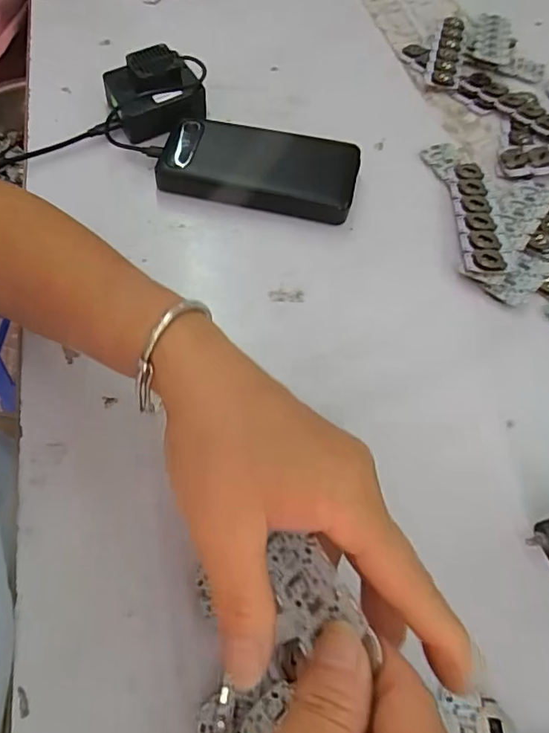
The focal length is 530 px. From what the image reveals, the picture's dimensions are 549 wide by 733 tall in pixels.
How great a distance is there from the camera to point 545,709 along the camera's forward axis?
0.310m

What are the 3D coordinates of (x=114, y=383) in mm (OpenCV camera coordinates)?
(-110, 9, 348)

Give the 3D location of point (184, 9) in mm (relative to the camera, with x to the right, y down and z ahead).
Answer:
(-99, -400, 518)

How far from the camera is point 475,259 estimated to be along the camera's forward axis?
0.395 metres

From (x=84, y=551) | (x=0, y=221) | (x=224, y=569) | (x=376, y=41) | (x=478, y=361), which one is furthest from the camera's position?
(x=376, y=41)

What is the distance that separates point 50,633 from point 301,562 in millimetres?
153

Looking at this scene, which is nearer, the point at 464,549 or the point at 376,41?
the point at 464,549

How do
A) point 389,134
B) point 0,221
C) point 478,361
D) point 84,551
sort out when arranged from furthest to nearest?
1. point 389,134
2. point 478,361
3. point 84,551
4. point 0,221

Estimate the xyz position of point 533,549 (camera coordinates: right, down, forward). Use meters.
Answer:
(0.128, 0.088, 0.338)

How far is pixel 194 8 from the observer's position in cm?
52.3

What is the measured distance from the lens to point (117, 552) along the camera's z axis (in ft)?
1.029

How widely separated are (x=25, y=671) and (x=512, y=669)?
9.37 inches

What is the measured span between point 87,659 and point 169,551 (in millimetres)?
64

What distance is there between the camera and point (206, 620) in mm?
303

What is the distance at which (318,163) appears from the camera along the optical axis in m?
0.414

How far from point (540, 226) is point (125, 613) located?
37.6 cm

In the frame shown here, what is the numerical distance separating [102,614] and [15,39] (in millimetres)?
788

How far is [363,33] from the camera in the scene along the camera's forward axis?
518 millimetres

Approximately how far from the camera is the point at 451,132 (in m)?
0.474

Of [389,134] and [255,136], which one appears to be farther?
[389,134]

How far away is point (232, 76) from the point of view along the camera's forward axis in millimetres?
476
